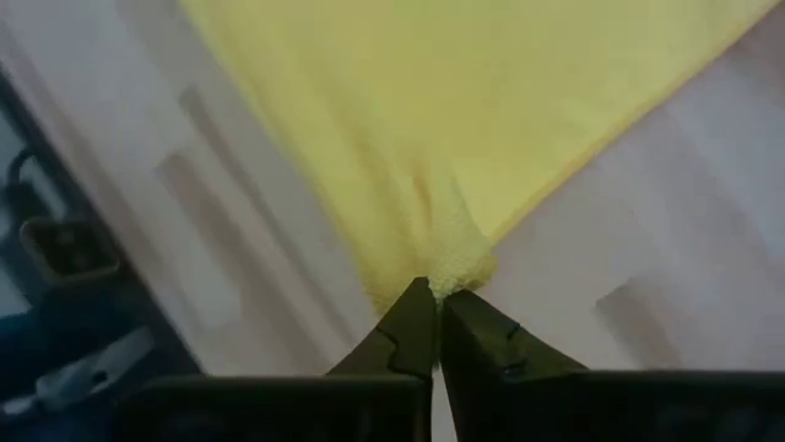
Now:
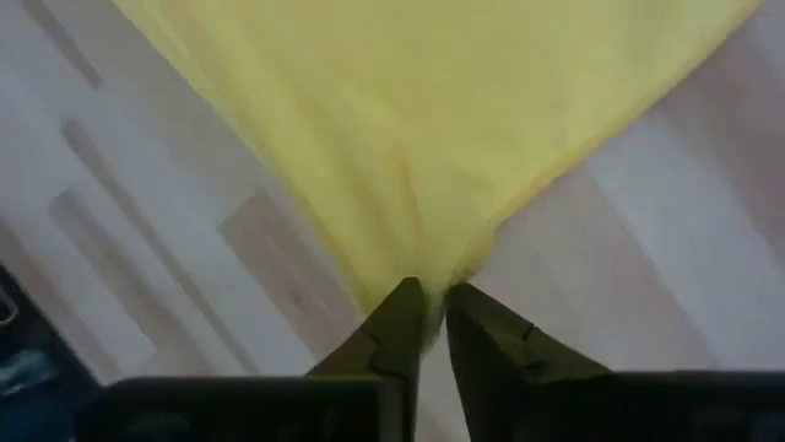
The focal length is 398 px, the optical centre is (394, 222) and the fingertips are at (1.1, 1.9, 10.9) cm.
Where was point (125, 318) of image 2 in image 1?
[215, 272]
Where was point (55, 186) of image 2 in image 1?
[165, 148]
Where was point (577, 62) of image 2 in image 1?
out of view
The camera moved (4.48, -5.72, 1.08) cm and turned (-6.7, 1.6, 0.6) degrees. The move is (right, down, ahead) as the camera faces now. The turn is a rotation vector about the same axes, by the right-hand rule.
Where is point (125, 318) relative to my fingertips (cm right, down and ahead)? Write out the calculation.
In image 1: (215, 272)
Lens distortion: small
Without the rotation = (215, 272) rotated by (6.7, -1.6, -0.6) degrees = (203, 227)
Shift in y = 227 - 318 = -91 px
Pixels from centre = 227 - 222 = 5 px
Depth = (focal length * move down - pixels from centre * move ahead) / shift = (398 * (-5.72) - 5 * 1.08) / (-91) = (-2276.56 - 5.4) / (-91) = -2281.96 / (-91) = 25.1 cm
Right of the camera ≈ -17.2 cm
Down from the camera ≈ 6.1 cm
From the fingertips = (right, down, depth) - fingertips = (-17.2, 6.1, 25.1) - (1.1, 1.9, 10.9) = (-18.3, 4.2, 14.2) cm
Between the fingers? no
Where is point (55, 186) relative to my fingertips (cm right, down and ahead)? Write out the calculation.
In image 1: (165, 148)
Lens distortion: small
Without the rotation = (165, 148) rotated by (6.7, -1.6, -0.6) degrees = (142, 99)
Shift in x = 142 - 55 = 87 px
Pixels from centre = 142 - 394 = -252 px
Depth = (focal length * move right - pixels from centre * move ahead) / shift = (398 * 4.48 - (-252) * 1.08) / 87 = (1783.04 - (-272.16)) / 87 = 2055.2 / 87 = 23.6 cm
Right of the camera ≈ -20.4 cm
Down from the camera ≈ -2.2 cm
From the fingertips = (right, down, depth) - fingertips = (-20.4, -2.2, 23.6) - (1.1, 1.9, 10.9) = (-21.5, -4.1, 12.7) cm
Between the fingers? no
